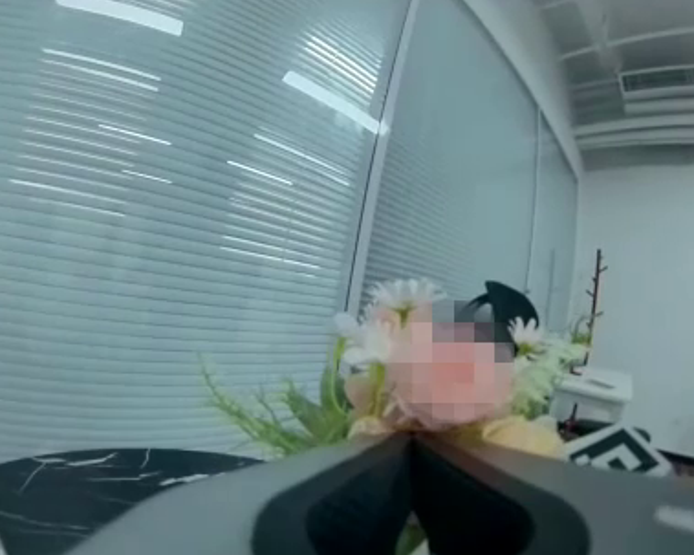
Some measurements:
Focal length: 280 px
which is deeper point <541, 264> or point <184, 345>
Point <541, 264>.

For this image, is the camera closer to point <634, 250> or not, when compared with point <387, 132>?
No.

How far away does point <552, 218> sit from the point where this was shot?
1.47 m.

From point <184, 345>, how far is point <552, 96>?
2.45 m.

Compare the depth of point <215, 68> and point <552, 96>; which is closer to the camera?
Point <215, 68>.

